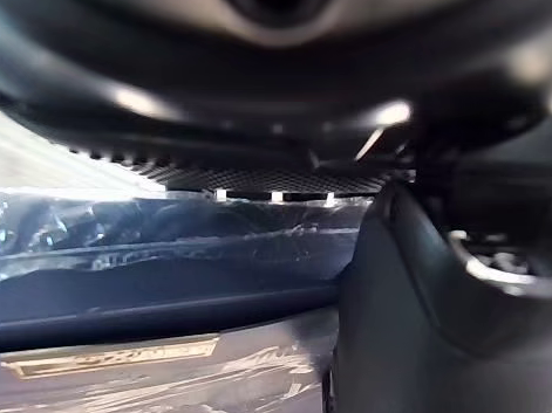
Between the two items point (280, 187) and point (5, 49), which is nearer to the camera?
point (5, 49)

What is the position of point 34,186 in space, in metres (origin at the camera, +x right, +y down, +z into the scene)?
(-0.060, -0.005, 0.089)

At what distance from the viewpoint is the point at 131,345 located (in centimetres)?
8.4

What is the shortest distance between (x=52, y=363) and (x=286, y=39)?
0.286 feet

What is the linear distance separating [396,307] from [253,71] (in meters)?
0.035

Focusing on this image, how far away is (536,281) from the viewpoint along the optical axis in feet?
0.119

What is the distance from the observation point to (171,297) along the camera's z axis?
3.26 inches

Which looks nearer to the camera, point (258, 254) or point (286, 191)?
point (286, 191)

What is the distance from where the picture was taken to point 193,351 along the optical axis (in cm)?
8.8

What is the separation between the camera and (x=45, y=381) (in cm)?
8.2

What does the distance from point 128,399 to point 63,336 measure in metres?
0.028

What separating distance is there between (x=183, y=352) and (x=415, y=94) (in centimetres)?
7.9

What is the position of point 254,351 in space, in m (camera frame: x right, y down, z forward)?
(-0.006, 0.040, 0.093)

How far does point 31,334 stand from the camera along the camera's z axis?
7.7 centimetres

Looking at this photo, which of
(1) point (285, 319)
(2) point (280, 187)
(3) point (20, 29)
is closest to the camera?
(3) point (20, 29)

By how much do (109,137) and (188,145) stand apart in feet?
0.035

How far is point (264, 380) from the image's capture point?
10.0 centimetres

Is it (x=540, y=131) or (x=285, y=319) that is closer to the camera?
(x=540, y=131)

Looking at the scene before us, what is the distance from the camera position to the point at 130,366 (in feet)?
0.283

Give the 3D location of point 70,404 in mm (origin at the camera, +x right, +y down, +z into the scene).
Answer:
(-54, 52, 87)

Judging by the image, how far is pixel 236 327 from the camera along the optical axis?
0.089 m

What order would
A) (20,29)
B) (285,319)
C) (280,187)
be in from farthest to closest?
(285,319) > (280,187) > (20,29)
